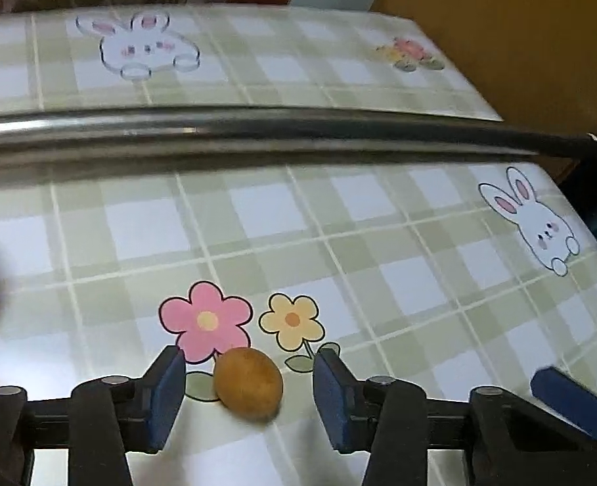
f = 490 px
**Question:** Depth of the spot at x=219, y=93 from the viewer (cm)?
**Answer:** 30.6 cm

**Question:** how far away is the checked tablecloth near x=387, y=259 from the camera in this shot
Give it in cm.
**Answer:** 27.2 cm

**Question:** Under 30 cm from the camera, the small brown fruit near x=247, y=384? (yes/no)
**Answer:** yes

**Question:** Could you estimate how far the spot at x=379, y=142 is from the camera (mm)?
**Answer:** 308 mm

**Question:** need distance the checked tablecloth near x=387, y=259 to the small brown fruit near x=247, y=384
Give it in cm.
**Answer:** 12.3 cm

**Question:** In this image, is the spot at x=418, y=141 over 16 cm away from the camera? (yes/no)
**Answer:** yes

